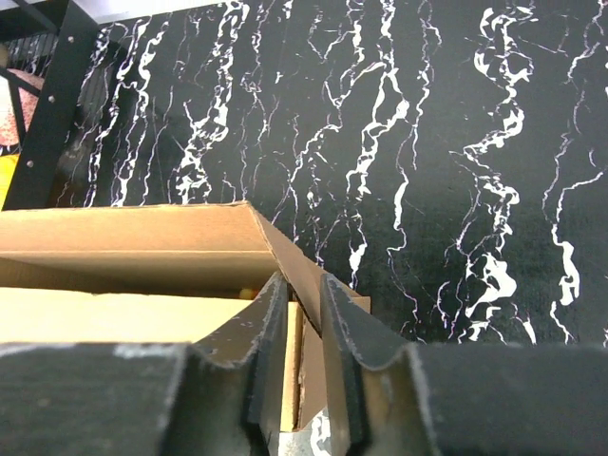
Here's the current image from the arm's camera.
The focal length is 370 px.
The camera is separated from the surface at 98,85 by 0.556 m.
The camera is separated from the surface at 260,47 by 0.471 m.
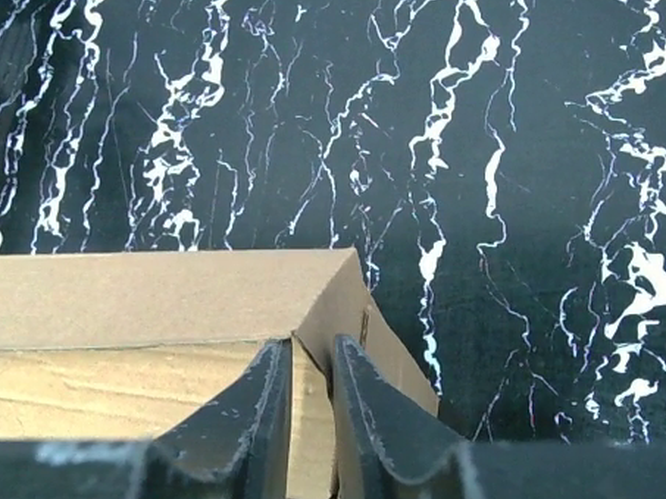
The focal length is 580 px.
The camera is separated from the surface at 485,146 by 0.386 m.
The camera is separated from the surface at 275,294 by 0.168 m.
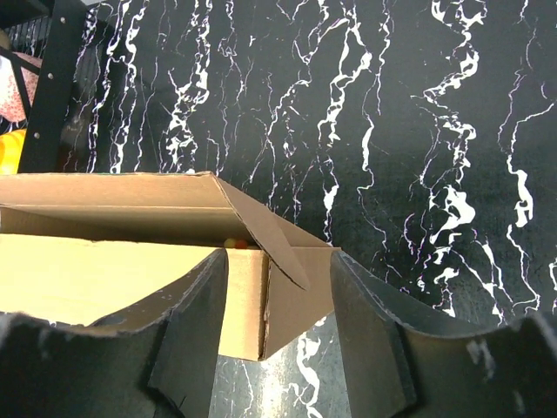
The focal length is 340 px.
The camera is separated from the surface at 77,39 by 0.547 m.
The camera is separated from the surface at 431,313 by 0.080 m.
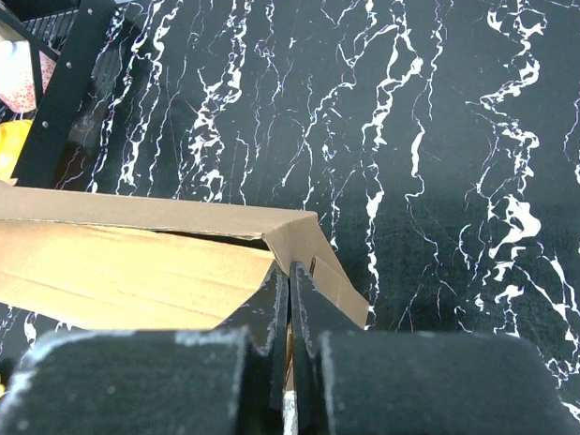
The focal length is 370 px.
The camera is separated from the surface at 140,33 by 0.570 m.
The camera is separated from the surface at 289,102 by 0.429 m.
